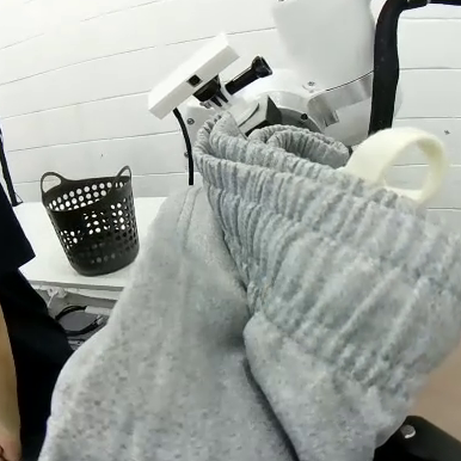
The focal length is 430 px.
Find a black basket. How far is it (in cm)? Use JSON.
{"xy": [91, 210], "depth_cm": 94.4}
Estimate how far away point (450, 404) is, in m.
0.52
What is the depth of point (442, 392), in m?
0.55
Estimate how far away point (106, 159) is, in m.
1.99
